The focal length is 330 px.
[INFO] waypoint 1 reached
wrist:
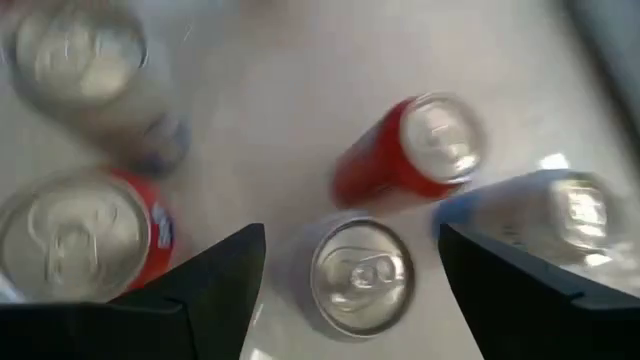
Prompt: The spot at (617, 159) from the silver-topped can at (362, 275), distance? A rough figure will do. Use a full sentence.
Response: The distance separating the spot at (617, 159) and the silver-topped can at (362, 275) is roughly 43 cm.

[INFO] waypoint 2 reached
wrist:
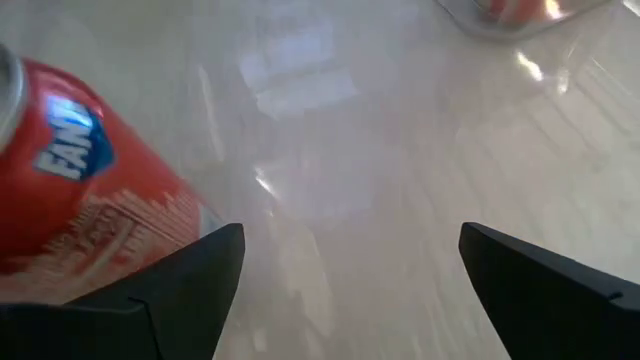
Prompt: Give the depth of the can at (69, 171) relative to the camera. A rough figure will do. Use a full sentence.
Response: The distance from the camera to the can at (69, 171) is 8 cm.

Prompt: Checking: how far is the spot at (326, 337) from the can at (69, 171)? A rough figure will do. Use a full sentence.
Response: Measured in 3D, the distance from the spot at (326, 337) to the can at (69, 171) is 12 cm.

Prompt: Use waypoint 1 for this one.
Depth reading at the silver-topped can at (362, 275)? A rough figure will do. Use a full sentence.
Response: Relative to the camera, the silver-topped can at (362, 275) sits at a depth of 16 cm.

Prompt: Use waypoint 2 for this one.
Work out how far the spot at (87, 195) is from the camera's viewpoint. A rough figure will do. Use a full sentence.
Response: The camera's distance to the spot at (87, 195) comes out to 8 cm.

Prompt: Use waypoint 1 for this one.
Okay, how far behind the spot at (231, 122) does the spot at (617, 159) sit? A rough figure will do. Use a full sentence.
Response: The additional distance from the camera to the spot at (617, 159), beyond the spot at (231, 122), is 12 cm.

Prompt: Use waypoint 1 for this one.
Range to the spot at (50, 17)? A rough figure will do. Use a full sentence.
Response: The spot at (50, 17) has a depth from the camera of 14 cm.

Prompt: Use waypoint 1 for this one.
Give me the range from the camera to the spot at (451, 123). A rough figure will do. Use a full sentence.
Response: The picture puts the spot at (451, 123) at a depth of 19 cm.

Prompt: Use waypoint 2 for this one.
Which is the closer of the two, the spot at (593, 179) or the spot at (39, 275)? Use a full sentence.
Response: For the spot at (593, 179) versus the spot at (39, 275), closer to the camera is the spot at (39, 275).

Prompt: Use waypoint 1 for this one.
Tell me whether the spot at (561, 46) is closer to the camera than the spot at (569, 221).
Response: no

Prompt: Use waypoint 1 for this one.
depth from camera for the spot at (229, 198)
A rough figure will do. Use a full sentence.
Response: The camera is separated from the spot at (229, 198) by 26 cm.

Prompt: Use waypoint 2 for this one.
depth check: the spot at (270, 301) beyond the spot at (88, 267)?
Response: yes

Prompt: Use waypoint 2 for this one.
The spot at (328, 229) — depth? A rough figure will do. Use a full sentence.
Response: Relative to the camera, the spot at (328, 229) sits at a depth of 18 cm.

